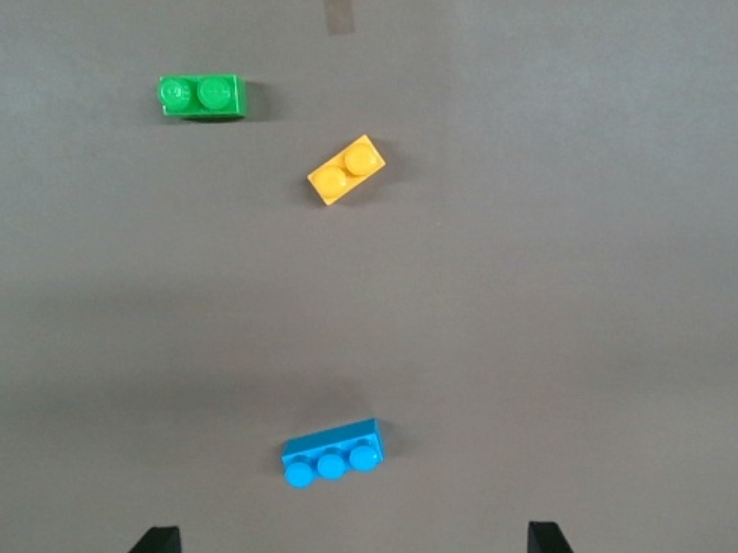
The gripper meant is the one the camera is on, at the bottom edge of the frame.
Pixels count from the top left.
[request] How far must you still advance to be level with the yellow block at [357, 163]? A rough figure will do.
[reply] 34cm
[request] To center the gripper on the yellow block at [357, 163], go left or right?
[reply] Left
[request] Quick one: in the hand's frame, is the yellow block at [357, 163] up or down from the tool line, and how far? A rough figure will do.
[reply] Up: 16cm
